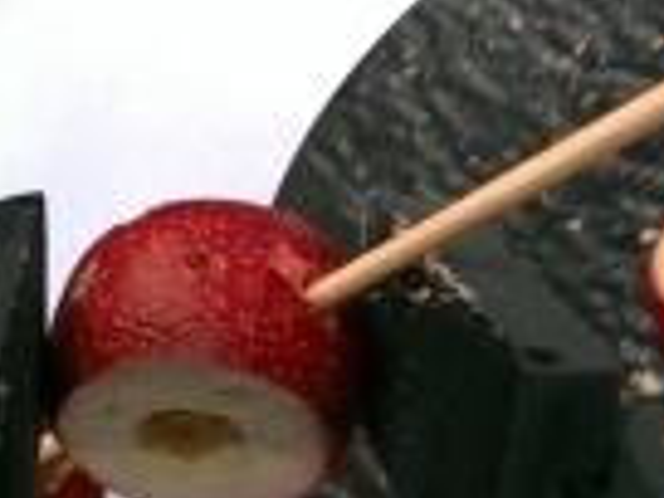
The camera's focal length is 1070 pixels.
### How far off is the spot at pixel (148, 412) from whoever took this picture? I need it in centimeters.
~9.1 centimeters

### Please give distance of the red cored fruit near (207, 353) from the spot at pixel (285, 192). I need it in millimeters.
~149 millimeters

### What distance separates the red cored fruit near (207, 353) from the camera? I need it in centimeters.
~8.6 centimeters

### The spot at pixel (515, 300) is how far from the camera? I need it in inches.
~3.4 inches

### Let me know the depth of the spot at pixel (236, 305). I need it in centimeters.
~8.8 centimeters

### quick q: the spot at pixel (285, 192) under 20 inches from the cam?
yes

